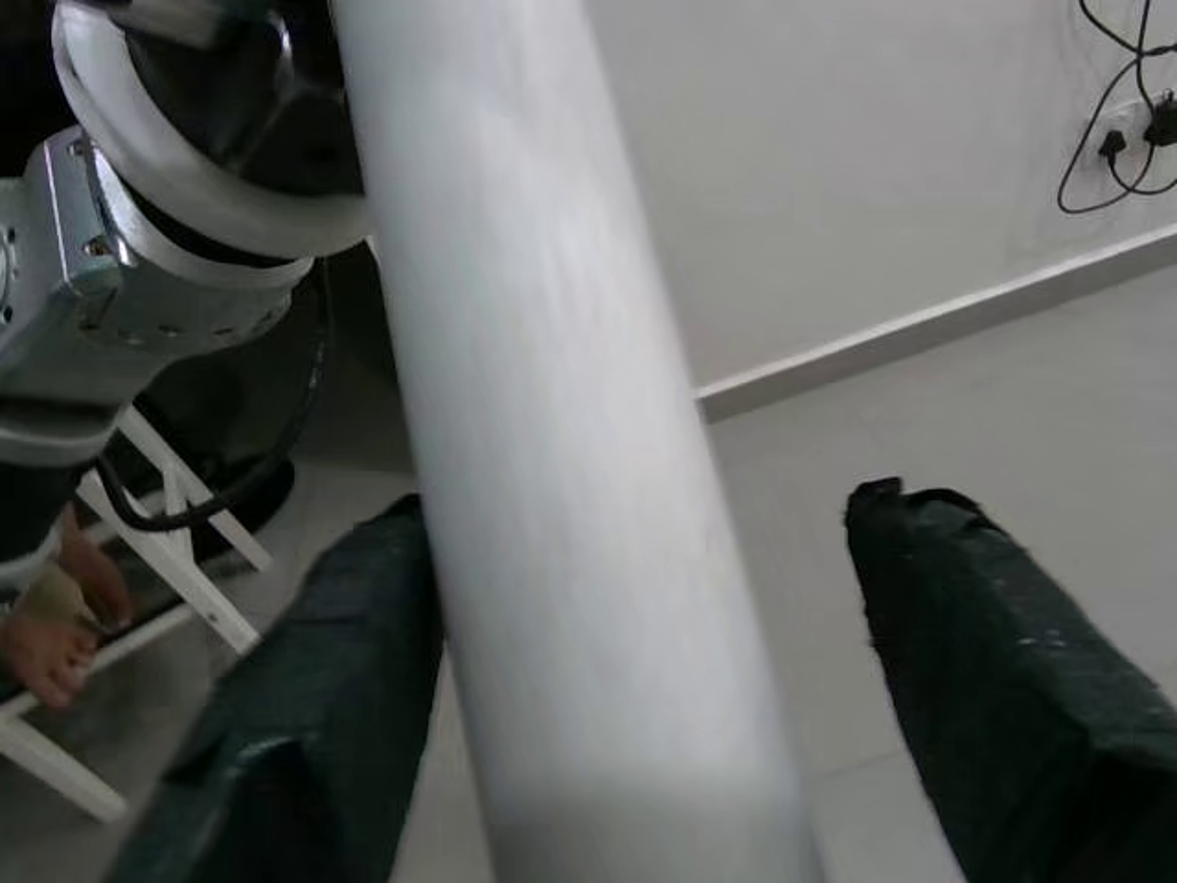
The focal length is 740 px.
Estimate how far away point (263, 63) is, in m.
0.114
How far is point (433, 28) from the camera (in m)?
0.088
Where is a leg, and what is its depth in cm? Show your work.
Location: (571, 458)
Edges: (419, 473), (699, 417)
Size in the image = √((699 - 419)² + (473 - 417)²) = 286 px
Real size ≈ 3.4 cm
Distance = focal length · real size / size in the image = 740 · 3.4 / 286 = 8.8 cm
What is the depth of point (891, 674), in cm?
8.6
